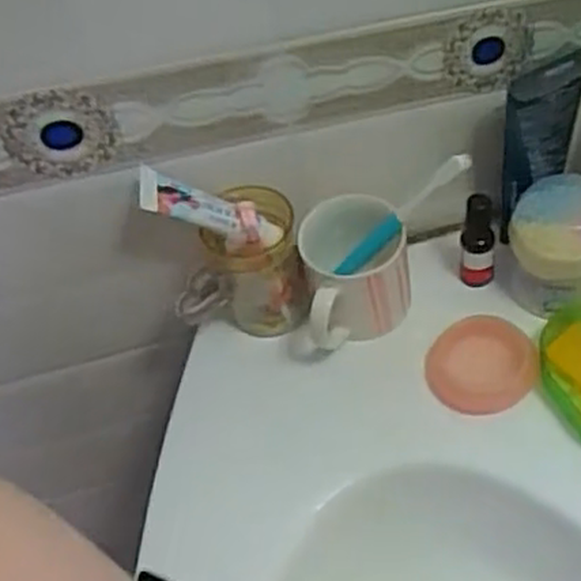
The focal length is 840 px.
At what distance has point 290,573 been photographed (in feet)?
2.041

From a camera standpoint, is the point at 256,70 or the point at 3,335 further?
the point at 3,335

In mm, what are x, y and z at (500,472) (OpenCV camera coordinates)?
(147, 128, 581)

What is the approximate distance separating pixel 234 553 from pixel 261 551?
0.019m

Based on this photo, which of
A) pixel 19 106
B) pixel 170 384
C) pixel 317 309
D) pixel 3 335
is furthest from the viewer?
pixel 170 384

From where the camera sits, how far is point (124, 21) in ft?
1.711

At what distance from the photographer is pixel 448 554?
23.49 inches

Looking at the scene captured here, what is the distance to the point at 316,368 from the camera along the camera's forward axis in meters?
0.655

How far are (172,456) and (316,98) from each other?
0.278 metres

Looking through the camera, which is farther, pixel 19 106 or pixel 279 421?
pixel 279 421

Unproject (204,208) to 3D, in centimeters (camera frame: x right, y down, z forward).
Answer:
(-5.7, -5.7, 59.4)

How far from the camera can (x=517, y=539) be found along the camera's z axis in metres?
0.577

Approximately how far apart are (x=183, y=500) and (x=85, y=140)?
26.1cm

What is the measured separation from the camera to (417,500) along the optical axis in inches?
23.60

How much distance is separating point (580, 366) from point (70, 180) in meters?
0.389

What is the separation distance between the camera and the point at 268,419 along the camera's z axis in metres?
0.635

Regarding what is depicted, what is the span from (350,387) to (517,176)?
20.9 cm

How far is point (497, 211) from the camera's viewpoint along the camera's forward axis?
0.678 meters

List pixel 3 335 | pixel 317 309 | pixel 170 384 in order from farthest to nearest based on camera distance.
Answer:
1. pixel 170 384
2. pixel 3 335
3. pixel 317 309

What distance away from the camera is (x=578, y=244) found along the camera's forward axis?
1.899 feet

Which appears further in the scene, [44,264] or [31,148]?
[44,264]

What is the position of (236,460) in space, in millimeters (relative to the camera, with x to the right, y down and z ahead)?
(-37, 122, 629)

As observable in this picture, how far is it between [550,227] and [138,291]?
32.7 centimetres
